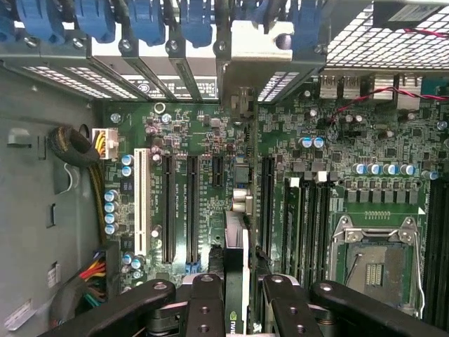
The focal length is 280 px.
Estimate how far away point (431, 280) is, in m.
0.236
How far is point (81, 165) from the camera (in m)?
0.175
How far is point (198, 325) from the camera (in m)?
0.076
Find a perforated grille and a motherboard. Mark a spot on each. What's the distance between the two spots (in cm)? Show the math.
Perforated grille: pixel (362, 45), depth ~ 14.9 cm
Motherboard: pixel (327, 187), depth ~ 21.9 cm
Gap across the image ~ 8.1 cm
Depth gap = 21.9 - 14.9 = 7.0 cm
Distance = sqrt(gap across the image**2 + depth gap**2) = sqrt(8.1**2 + 7.0**2) = 10.7 cm
